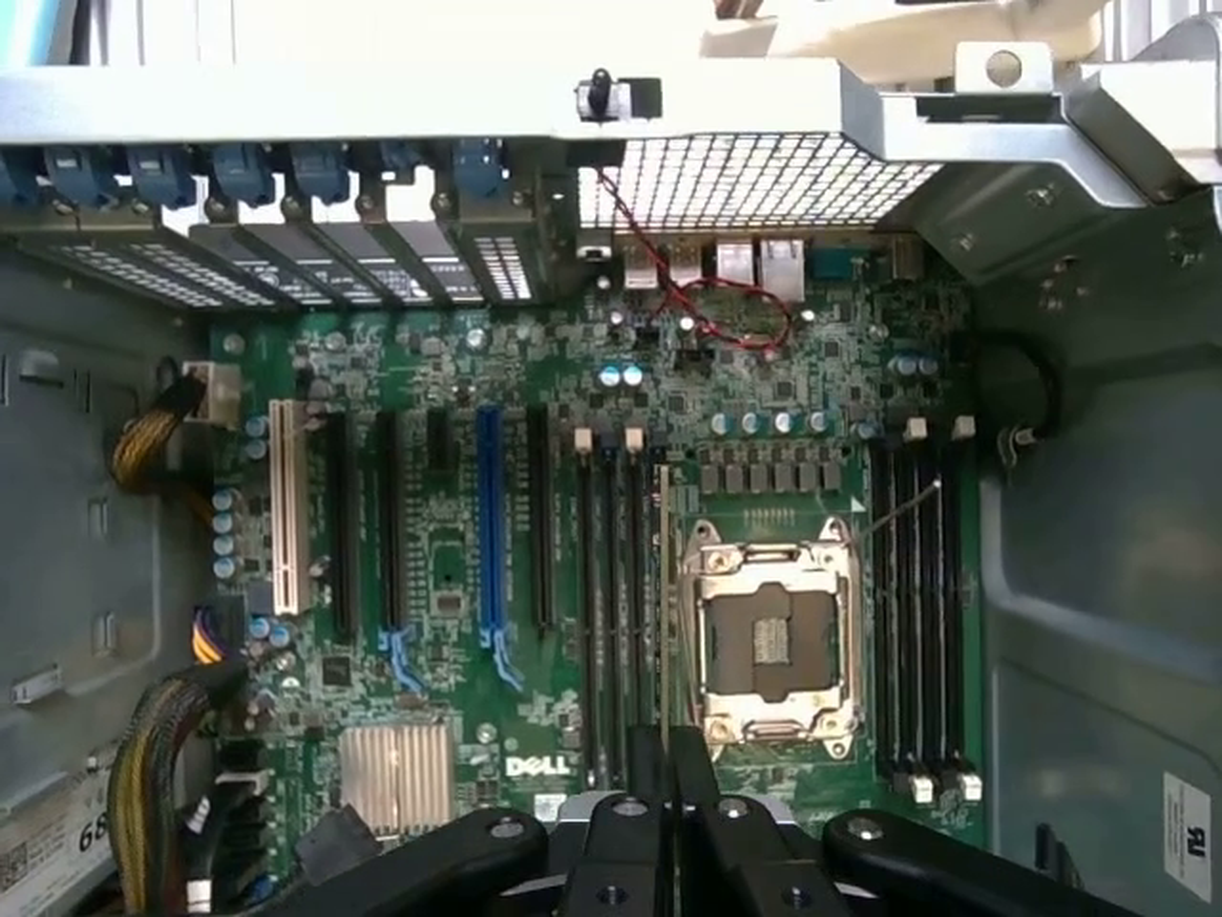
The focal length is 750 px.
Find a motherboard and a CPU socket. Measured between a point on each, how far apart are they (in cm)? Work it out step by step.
Motherboard: pixel (516, 533), depth ≈ 31.5 cm
CPU socket: pixel (774, 610), depth ≈ 31.6 cm
Offset across the image ≈ 11.3 cm
Depth offset = 31.6 - 31.5 = 0.1 cm
Straight-line distance = √(offset across the image² + depth offset²) = √(11.3² + 0.1²) = 11.3 cm
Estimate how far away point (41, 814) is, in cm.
22.1
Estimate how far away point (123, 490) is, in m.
0.262
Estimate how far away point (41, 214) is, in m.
0.198
